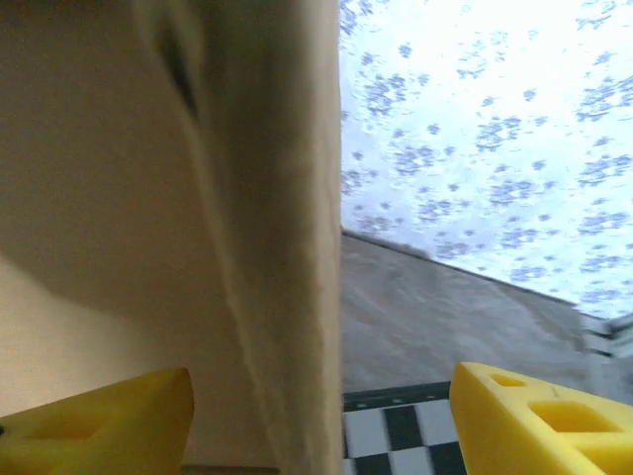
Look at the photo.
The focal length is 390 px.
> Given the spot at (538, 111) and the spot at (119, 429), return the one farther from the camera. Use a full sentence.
Measured from the camera, the farther of the spot at (538, 111) and the spot at (119, 429) is the spot at (538, 111).
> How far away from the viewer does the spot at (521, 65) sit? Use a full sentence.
From the viewpoint of this photo, the spot at (521, 65) is 31.6 centimetres away.
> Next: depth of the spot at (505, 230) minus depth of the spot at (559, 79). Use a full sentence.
From the viewpoint, the spot at (505, 230) is farther than the spot at (559, 79) by approximately 16.3 centimetres.
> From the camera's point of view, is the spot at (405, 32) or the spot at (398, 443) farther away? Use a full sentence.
Comparing the spot at (405, 32) and the spot at (398, 443), the more distant object is the spot at (398, 443).
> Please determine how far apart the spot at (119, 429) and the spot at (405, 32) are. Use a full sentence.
In the real scene, the spot at (119, 429) and the spot at (405, 32) are separated by 33.7 centimetres, point to point.
